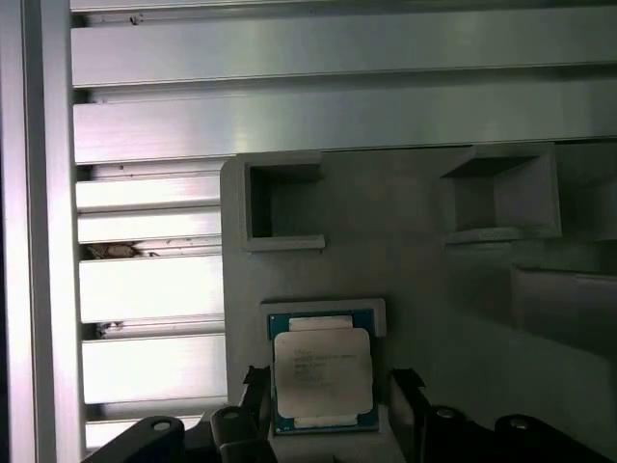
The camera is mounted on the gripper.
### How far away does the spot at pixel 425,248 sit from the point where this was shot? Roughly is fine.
0.19 metres

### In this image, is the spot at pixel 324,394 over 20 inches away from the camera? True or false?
false

